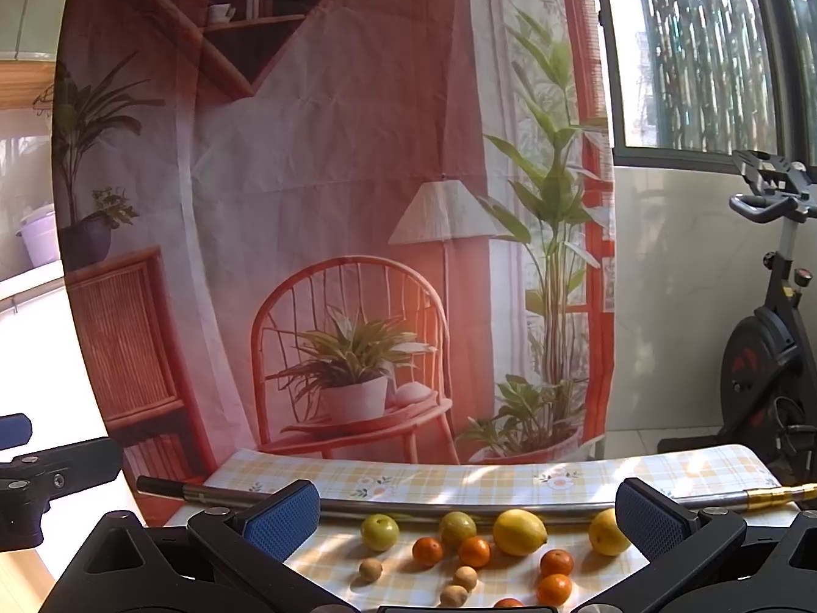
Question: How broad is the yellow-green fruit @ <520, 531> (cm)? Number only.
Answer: 5.7

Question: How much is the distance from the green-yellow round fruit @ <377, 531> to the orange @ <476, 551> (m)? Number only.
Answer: 0.121

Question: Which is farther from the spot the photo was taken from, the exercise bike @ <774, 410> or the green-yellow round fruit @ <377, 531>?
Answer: exercise bike

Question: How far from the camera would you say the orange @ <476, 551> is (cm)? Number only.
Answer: 49.0

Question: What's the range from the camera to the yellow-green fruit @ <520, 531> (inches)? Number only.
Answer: 19.5

